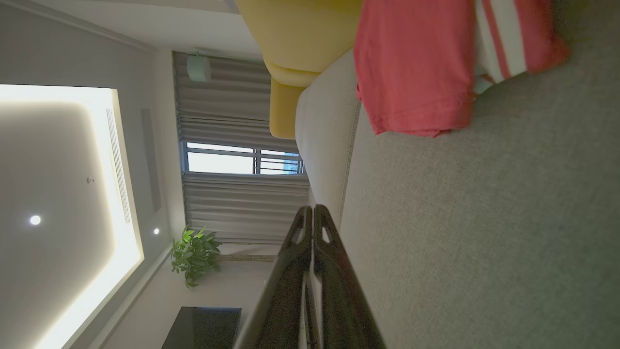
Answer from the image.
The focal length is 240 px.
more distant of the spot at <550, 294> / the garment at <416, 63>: The garment at <416, 63>.
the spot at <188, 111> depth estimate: 3.49 metres.
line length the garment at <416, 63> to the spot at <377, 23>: 0.06 metres.
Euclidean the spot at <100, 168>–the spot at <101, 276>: 1.29 metres.
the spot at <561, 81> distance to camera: 0.10 metres.
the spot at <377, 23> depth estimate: 0.19 metres.
